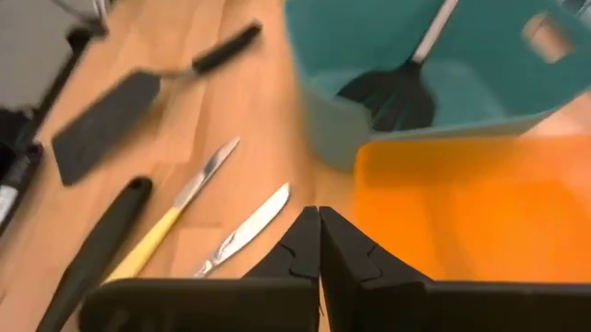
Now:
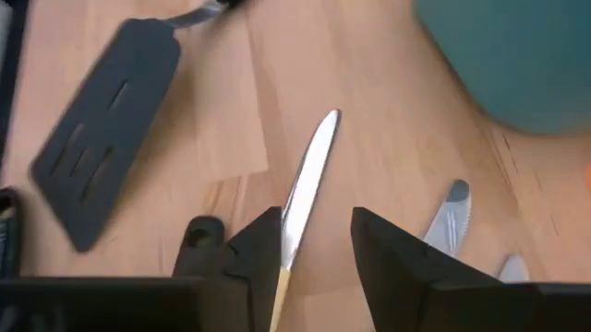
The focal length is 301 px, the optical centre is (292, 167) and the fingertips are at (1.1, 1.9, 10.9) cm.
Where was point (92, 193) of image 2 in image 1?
[84, 156]
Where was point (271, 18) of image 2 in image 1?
[222, 85]
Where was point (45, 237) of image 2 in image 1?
[48, 174]
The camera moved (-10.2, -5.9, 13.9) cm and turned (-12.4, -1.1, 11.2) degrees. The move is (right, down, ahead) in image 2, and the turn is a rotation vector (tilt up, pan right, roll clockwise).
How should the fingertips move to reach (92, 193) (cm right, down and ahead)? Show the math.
Match in image 1: (84, 156)
Lens distortion: small
Corrected for the turn = (84, 156) rotated by (12.4, 1.1, -11.2) degrees = (84, 131)
Parallax in y = 131 − 193 = -62 px
Pixels from centre = 131 − 167 = -36 px
Depth = (focal length × move down − pixels from centre × move ahead) / parallax = (301 × (-5.9) − (-36) × 13.9) / (-62) = (-1775.9 − (-500.4)) / (-62) = -1275.5 / (-62) = 20.6 cm
Right of the camera = (x − centre x) × depth / focal length = (92 − 292) × 20.6 / 301 = -13.7 cm
Down from the camera = (y − centre y) × depth / focal length = (193 − 167) × 20.6 / 301 = 1.8 cm
From the fingertips = (right, down, depth) − fingertips = (-13.7, 1.8, 20.6) − (1.1, 1.9, 10.9) = (-14.8, -0.1, 9.7) cm
Between the fingers? no
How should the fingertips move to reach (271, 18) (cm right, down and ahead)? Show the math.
Match in image 1: (222, 85)
Lens distortion: small
Corrected for the turn = (222, 85) rotated by (12.4, 1.1, -11.2) degrees = (200, 27)
Parallax in x = 200 − 271 = -71 px
Pixels from centre = 200 − 292 = -92 px
Depth = (focal length × move right − pixels from centre × move ahead) / parallax = (301 × (-10.2) − (-92) × 13.9) / (-71) = (-3070.2 − (-1278.8)) / (-71) = -1791.4 / (-71) = 25.2 cm
Right of the camera = (x − centre x) × depth / focal length = (271 − 292) × 25.2 / 301 = -1.8 cm
Down from the camera = (y − centre y) × depth / focal length = (18 − 167) × 25.2 / 301 = -12.5 cm
From the fingertips = (right, down, depth) − fingertips = (-1.8, -12.5, 25.2) − (1.1, 1.9, 10.9) = (-2.9, -14.4, 14.3) cm
Between the fingers? no
